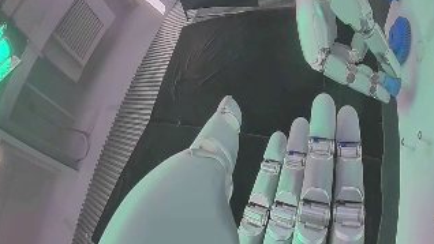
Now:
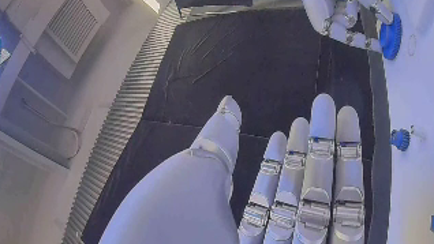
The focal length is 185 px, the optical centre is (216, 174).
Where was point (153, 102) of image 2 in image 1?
[161, 104]
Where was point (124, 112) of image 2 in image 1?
[132, 114]
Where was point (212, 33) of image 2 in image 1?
[218, 34]
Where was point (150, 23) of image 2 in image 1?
[156, 25]
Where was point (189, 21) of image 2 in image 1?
[195, 22]
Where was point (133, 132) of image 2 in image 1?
[141, 134]
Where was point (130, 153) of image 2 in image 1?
[139, 154]
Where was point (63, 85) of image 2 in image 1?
[71, 88]
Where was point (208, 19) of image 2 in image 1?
[214, 20]
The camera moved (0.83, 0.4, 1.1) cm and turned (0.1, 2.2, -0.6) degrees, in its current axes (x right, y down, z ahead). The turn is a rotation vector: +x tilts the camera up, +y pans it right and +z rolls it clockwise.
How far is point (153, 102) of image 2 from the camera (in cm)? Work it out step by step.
In image 1: (161, 104)
Lens distortion: too large to triangulate
Estimated depth ≈ 111.0 cm
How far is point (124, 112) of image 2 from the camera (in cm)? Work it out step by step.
In image 1: (132, 114)
Lens distortion: too large to triangulate
Estimated depth ≈ 125.7 cm
